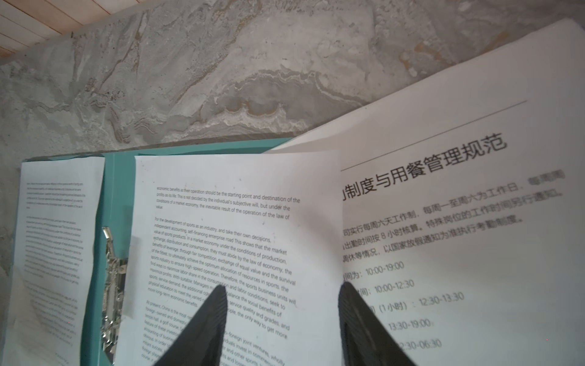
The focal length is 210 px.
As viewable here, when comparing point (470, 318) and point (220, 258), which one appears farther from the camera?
point (220, 258)

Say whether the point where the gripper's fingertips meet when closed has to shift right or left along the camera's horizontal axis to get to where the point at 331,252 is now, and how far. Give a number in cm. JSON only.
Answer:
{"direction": "right", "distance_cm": 3.6}

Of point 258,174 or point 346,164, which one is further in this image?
point 258,174

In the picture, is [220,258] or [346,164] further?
[220,258]

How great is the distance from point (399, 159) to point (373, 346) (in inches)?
3.85

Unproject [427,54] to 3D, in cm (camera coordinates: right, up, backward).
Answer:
(9.1, 7.2, -12.4)

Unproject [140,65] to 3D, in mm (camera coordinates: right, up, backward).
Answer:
(-153, 119, -228)

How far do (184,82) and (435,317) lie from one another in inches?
10.03

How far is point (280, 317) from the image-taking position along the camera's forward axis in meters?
0.142

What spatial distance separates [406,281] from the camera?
0.389 feet

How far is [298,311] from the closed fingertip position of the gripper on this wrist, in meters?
0.057

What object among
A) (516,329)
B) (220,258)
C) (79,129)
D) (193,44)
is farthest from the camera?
(79,129)

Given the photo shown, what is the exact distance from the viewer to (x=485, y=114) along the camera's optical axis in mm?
112

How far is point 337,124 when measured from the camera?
14.0 centimetres

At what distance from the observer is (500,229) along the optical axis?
0.106 meters

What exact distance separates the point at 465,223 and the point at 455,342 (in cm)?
6.0

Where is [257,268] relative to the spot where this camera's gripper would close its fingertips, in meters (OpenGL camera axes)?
(-0.014, -0.011, -0.057)

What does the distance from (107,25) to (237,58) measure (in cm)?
21.5

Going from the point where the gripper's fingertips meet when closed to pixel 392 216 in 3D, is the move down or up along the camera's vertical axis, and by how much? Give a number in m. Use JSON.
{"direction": "up", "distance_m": 0.029}

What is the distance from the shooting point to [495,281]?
0.344 ft

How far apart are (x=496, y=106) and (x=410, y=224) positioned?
0.244 feet

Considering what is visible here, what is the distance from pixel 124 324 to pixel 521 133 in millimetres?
332

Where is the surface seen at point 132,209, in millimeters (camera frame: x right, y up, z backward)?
(-148, -29, -209)

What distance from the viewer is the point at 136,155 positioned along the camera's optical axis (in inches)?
8.43

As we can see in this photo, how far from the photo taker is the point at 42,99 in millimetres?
312

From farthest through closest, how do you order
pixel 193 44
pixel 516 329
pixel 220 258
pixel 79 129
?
pixel 79 129 → pixel 193 44 → pixel 220 258 → pixel 516 329

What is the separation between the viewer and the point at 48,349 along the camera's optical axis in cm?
25.2
